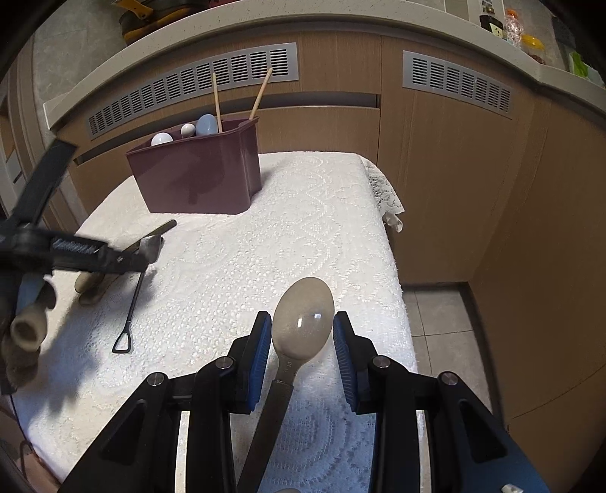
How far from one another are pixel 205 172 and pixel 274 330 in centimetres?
20.4

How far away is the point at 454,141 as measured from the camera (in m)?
0.37

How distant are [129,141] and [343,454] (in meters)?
0.70

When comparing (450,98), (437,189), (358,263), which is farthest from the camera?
(437,189)

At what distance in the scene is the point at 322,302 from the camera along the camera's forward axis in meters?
0.14

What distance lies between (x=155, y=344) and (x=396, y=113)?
1.657 ft

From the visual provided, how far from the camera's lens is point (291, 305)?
0.14 metres

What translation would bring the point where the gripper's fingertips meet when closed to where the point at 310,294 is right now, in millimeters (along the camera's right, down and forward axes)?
(4, -14, 14)

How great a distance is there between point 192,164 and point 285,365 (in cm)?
23.5

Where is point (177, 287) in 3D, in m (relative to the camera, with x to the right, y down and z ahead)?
(-0.118, 0.028, 0.200)

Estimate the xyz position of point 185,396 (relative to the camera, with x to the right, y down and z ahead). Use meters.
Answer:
(-0.040, 0.047, 0.062)

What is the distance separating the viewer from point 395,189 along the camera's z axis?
0.48m

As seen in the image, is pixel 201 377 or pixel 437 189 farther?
pixel 437 189

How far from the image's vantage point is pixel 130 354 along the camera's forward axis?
14.7 cm

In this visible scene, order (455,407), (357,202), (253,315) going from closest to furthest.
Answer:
(455,407) < (253,315) < (357,202)

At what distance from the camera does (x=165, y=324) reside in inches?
6.72

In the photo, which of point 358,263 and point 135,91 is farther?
point 135,91

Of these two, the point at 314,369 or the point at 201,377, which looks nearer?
the point at 201,377

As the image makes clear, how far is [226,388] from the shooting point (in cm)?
6.7

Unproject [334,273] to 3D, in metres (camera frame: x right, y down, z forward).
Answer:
(0.029, 0.014, 0.203)

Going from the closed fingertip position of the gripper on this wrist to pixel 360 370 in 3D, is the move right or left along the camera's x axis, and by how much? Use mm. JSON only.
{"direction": "right", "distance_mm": 19}

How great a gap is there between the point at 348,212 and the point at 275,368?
19.1 centimetres

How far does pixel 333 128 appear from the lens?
15.75 inches

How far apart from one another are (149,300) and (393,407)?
0.22 m

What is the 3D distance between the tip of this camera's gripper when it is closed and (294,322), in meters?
0.006

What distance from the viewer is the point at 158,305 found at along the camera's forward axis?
184 mm

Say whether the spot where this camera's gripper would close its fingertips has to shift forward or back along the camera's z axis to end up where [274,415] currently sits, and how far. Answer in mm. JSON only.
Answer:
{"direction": "back", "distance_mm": 28}
